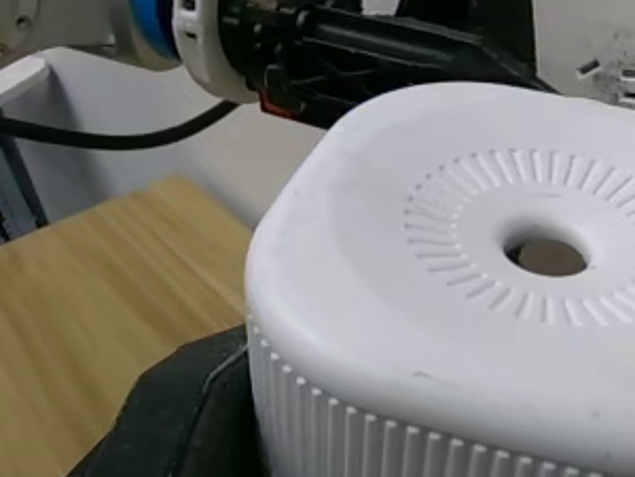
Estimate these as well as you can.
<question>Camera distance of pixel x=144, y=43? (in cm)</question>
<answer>27.0 centimeters or so.</answer>
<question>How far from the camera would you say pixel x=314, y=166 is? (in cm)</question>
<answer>It's 9.1 centimeters away.</answer>
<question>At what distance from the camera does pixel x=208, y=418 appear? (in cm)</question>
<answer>Roughly 7.6 centimeters from the viewpoint.</answer>
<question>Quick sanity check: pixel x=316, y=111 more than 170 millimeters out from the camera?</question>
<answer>Yes.</answer>
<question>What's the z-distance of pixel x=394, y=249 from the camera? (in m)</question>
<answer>0.079 meters, roughly.</answer>
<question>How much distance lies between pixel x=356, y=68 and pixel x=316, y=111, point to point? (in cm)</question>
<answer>Estimated: 1.9 centimeters.</answer>
